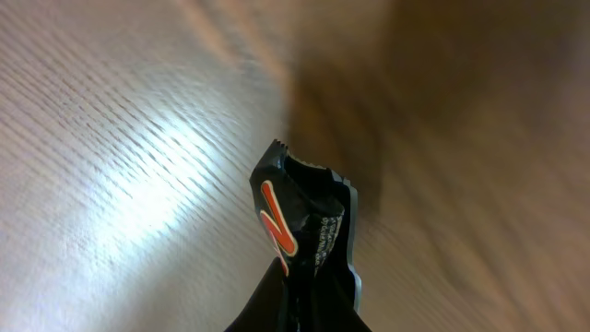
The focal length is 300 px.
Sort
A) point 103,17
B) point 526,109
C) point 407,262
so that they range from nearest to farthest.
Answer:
point 103,17 → point 526,109 → point 407,262

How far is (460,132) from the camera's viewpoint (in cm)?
13.2

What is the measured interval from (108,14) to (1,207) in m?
0.098

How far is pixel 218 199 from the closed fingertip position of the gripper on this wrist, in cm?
5.7

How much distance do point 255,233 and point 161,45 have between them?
8.9 cm

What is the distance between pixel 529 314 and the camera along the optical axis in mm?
169

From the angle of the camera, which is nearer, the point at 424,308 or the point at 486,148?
the point at 486,148

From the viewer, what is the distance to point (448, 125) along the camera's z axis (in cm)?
13.1

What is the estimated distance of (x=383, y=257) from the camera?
0.151m

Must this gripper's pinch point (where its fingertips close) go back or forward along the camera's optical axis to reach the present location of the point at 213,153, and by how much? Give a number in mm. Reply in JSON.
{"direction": "forward", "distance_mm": 33}

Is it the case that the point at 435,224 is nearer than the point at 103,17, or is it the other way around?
the point at 103,17

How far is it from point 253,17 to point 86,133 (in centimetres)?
8.3

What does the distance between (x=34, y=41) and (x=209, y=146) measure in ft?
0.243

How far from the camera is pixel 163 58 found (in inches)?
4.55

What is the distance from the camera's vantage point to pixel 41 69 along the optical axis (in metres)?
0.114

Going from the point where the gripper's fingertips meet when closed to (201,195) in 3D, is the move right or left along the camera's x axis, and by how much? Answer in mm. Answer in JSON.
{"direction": "left", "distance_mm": 42}

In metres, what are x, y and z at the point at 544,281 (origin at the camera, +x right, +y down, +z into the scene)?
(0.135, 0.063, 0.162)

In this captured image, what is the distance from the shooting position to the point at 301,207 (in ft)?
0.248

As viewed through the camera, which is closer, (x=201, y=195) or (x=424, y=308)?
(x=201, y=195)

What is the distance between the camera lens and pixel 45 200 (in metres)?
0.131

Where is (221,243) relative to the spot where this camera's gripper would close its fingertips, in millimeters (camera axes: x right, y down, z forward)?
(-35, 3, 48)

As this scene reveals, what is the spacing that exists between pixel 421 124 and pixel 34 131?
162 millimetres

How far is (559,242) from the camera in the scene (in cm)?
15.4

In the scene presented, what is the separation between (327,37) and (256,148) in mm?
53

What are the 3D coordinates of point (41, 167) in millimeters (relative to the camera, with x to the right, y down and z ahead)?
(-109, 0, 126)

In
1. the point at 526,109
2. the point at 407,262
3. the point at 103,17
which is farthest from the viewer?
the point at 407,262

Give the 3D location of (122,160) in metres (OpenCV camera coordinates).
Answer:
(-0.075, -0.003, 0.127)
